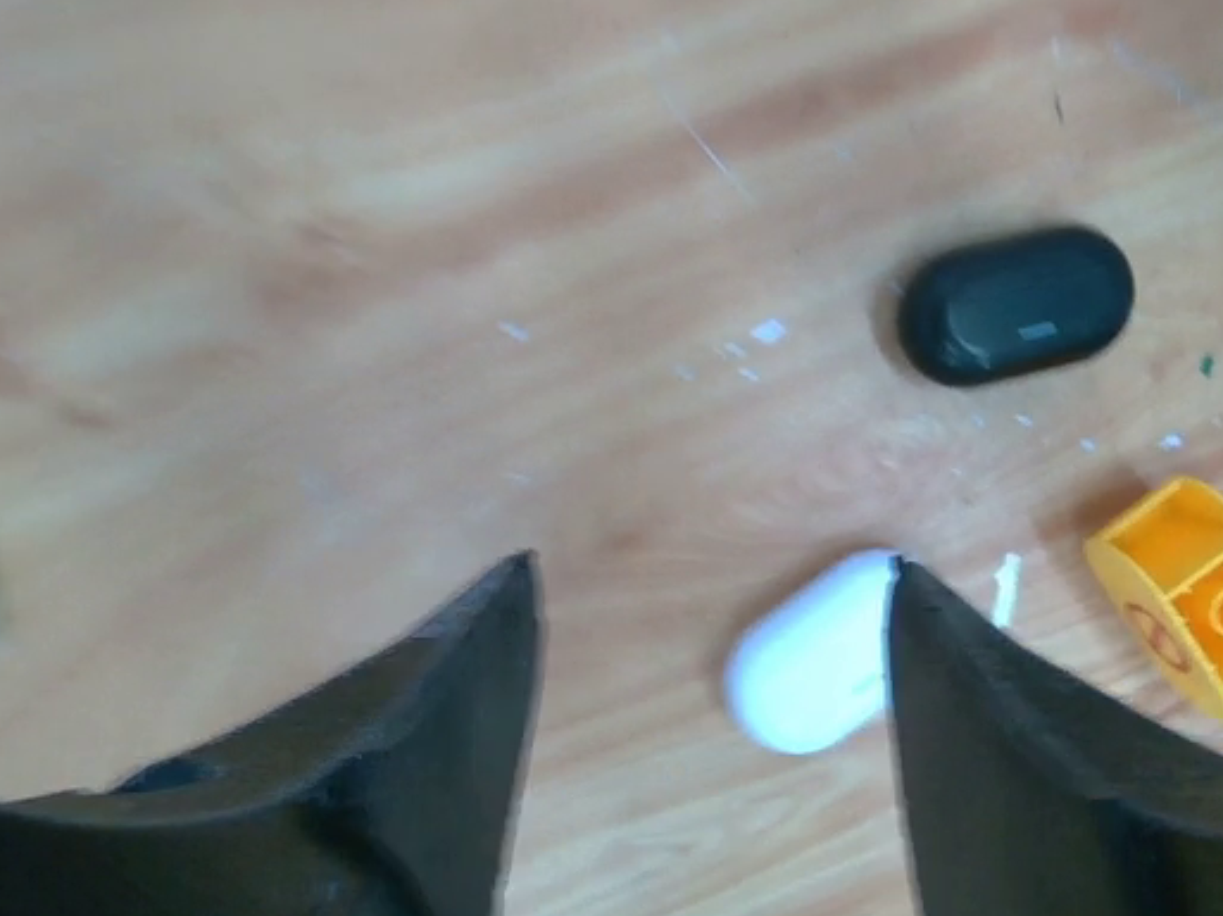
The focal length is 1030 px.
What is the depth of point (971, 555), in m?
0.302
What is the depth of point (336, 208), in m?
0.273
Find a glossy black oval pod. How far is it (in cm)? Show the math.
Pixel: (1017, 303)
Edge pixels: (901, 333), (1132, 276)
Size in the image = √((1132 - 901)² + (333 - 276)²) = 238 px
Real size ≈ 6.4 cm
Depth = focal length · real size / size in the image = 1030 · 6.4 / 238 = 27.7 cm
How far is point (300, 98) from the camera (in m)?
0.270
